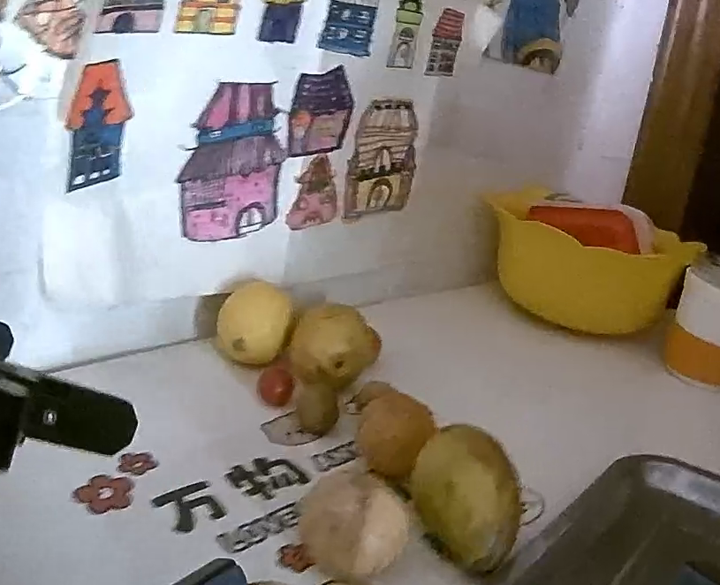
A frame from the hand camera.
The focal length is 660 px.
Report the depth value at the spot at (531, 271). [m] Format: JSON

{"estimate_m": 0.582}

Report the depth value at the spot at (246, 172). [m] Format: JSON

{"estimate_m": 0.457}

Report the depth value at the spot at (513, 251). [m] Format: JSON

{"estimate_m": 0.593}

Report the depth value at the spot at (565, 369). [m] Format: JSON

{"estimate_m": 0.524}

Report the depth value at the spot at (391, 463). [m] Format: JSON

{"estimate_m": 0.342}

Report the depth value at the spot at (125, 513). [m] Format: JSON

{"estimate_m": 0.299}

